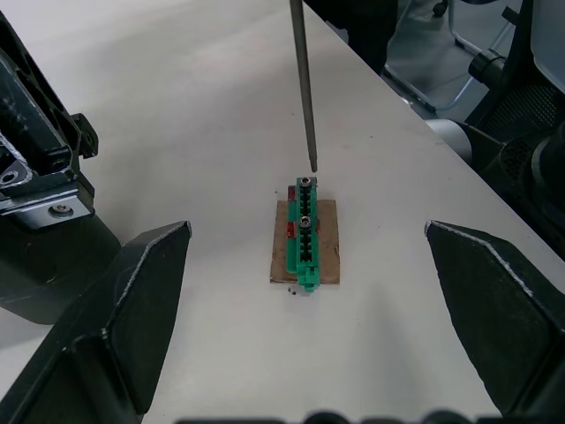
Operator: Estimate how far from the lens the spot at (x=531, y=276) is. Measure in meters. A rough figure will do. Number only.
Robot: 0.07
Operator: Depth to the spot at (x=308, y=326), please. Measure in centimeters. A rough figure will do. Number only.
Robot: 13
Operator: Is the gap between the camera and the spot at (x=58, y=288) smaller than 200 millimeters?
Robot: Yes.
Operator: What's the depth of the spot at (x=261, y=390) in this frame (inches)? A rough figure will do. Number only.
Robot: 5
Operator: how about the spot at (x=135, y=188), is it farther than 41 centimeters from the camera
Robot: No.
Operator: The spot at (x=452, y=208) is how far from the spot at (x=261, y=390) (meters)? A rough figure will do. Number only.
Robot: 0.11
